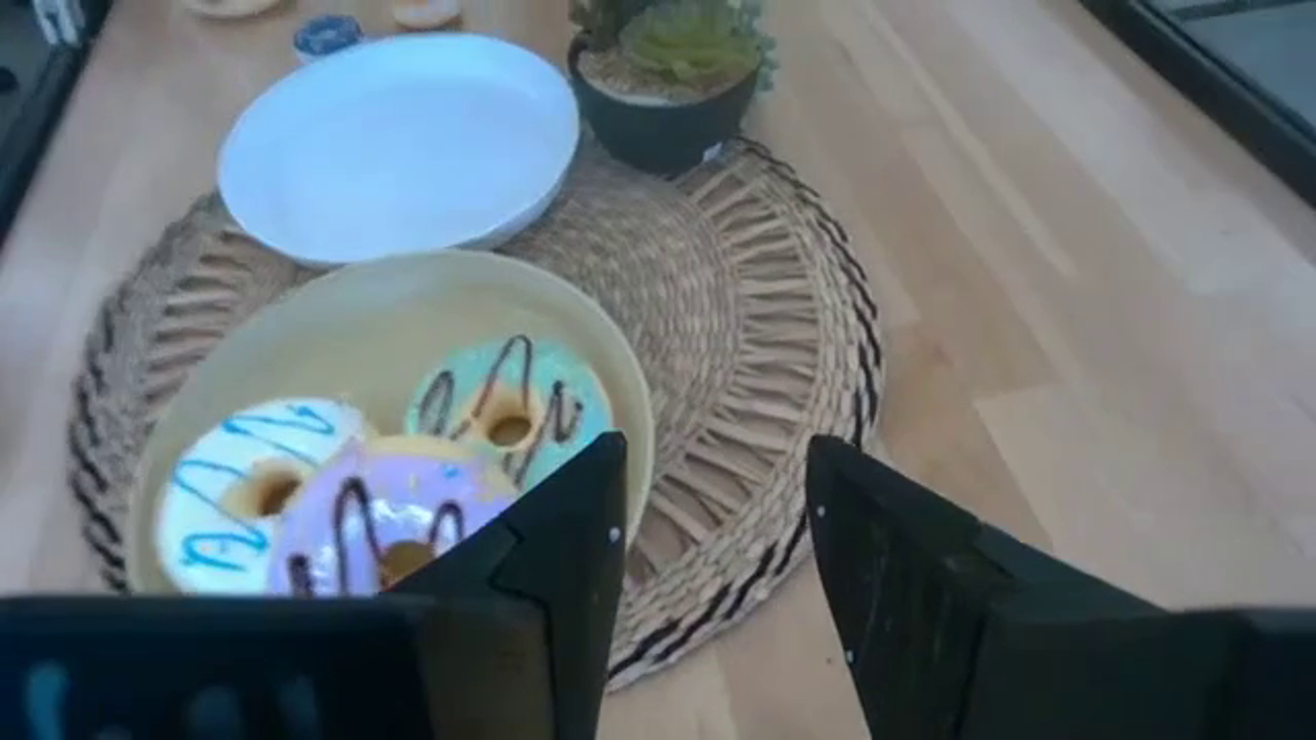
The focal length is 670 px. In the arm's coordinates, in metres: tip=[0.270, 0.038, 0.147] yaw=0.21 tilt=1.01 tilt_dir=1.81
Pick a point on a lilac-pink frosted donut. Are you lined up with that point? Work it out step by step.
Lilac-pink frosted donut: at (408, 492)
Going straight down, the gripper lands at: (708, 696)
Gap right in the picture ≈ -0.091 m
Gap up in the picture ≈ 0.042 m
Picture right, in the arm's axes = (cos(yaw), sin(yaw)) = (cos(0.21), sin(0.21)) = (0.978, 0.208)
Picture up, in the arm's axes = (-sin(yaw), cos(yaw)) = (-0.208, 0.978)
Move = gap right · picture right + gap up · picture up = -0.091 · (0.978, 0.208) + 0.042 · (-0.208, 0.978) = (-0.098, 0.022) m
Target = tip + move = (0.270, 0.038) + (-0.098, 0.022) = (0.172, 0.060) m
Distance to move = √((-0.098)² + 0.022²) = 0.100 m
Lined up (within 0.02 m)? 0.100 ≥ 0.02, so no
